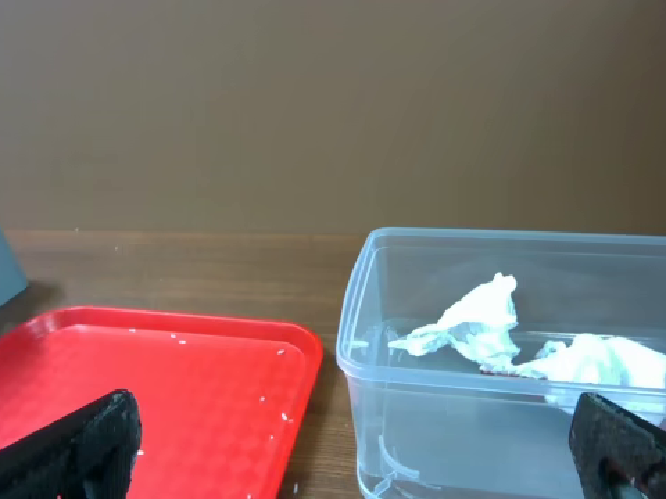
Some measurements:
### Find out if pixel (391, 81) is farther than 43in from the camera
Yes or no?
no

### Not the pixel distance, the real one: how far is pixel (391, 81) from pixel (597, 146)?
10.4in

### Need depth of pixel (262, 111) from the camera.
22.7in

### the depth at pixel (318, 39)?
20.9in

